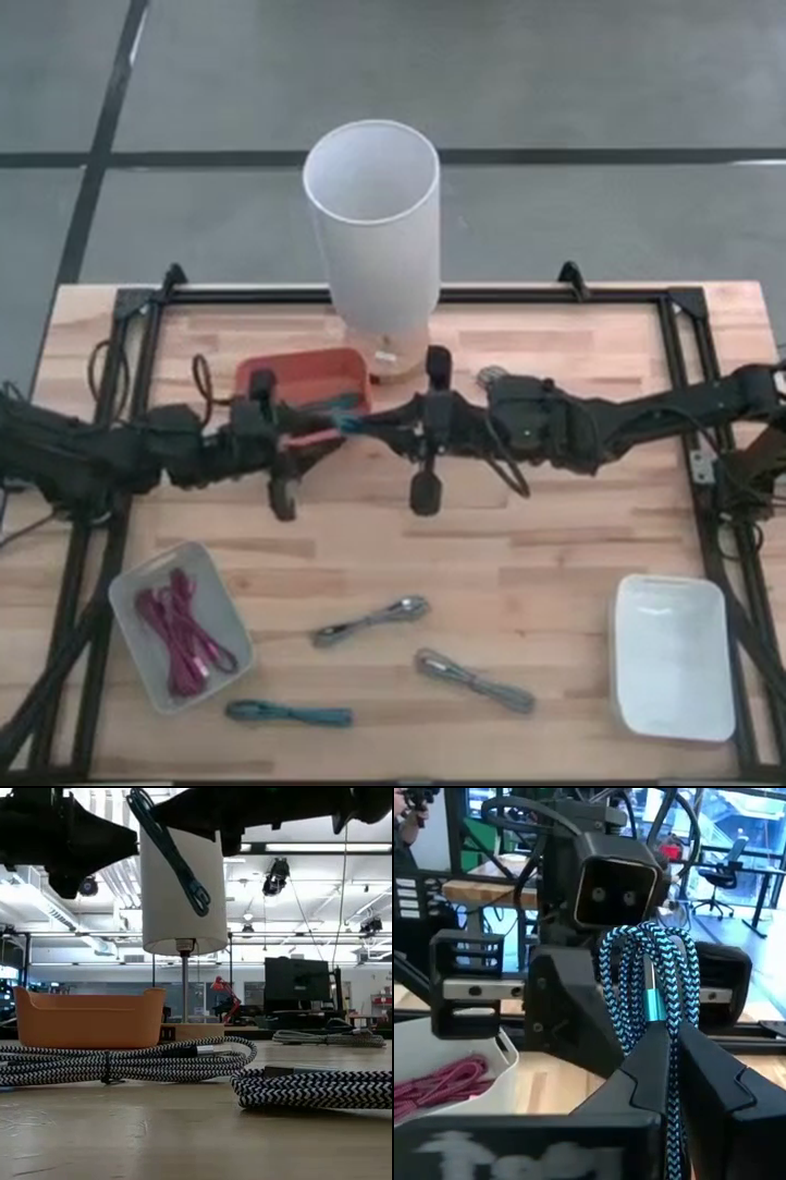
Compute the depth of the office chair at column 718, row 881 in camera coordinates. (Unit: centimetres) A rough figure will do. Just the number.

400

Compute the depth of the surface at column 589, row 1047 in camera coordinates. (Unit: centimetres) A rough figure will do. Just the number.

16

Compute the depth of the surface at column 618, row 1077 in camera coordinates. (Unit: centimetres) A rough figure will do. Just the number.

7

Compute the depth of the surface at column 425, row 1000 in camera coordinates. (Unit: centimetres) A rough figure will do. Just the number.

51

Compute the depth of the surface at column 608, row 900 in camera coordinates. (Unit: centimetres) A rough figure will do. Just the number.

20

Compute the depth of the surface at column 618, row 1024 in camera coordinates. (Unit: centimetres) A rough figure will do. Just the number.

12

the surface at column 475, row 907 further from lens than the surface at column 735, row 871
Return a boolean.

false

